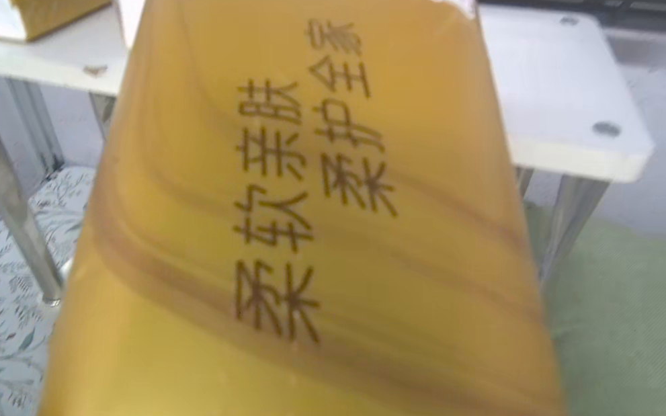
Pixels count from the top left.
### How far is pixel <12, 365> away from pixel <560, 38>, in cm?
63.9

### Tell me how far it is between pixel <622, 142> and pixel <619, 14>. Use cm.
24.5

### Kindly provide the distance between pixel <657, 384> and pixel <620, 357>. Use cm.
3.4

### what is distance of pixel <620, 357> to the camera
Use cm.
42.0

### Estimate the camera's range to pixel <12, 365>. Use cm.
50.6

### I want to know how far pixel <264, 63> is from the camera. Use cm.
10.2

